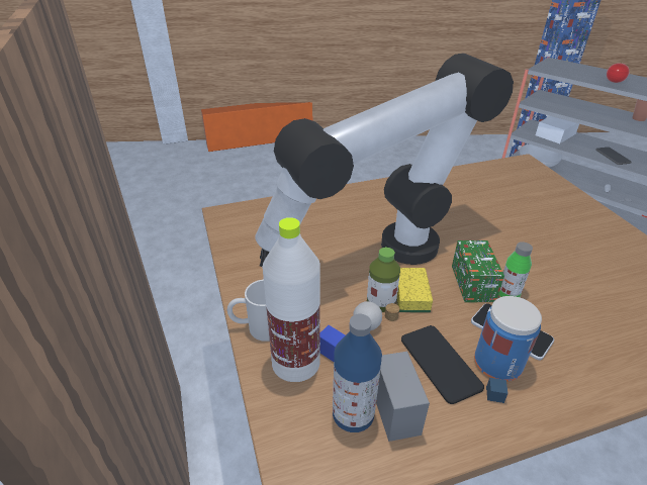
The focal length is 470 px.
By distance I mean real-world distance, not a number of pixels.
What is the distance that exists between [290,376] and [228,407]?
0.898m

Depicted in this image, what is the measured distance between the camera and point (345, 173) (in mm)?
804

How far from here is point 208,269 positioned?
2.173 metres

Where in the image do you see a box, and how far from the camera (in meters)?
[400, 397], 0.697 meters

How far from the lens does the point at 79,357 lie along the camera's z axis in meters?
0.568

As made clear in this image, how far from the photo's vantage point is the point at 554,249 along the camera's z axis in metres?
1.125

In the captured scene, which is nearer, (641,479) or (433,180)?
(433,180)

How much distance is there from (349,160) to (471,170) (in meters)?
0.761

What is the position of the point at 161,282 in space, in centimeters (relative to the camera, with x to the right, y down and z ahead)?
(-72.8, 17.9, 210.1)

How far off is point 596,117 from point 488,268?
148.1 centimetres

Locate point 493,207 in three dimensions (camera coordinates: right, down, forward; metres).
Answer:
(0.461, -0.094, 1.266)

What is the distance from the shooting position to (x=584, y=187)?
7.048 ft

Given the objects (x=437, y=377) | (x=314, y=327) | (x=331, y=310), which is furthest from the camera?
(x=331, y=310)

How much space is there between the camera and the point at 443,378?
0.821 meters

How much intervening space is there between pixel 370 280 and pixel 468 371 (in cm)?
24.5

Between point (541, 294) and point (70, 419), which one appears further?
point (541, 294)

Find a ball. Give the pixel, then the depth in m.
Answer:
(371, 312), 0.884 m

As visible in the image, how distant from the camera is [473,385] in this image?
0.810 meters

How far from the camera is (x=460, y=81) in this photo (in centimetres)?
88.4

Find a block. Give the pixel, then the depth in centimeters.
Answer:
(496, 390), 78.0 centimeters

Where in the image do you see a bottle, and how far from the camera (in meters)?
[356,376], 0.659 meters
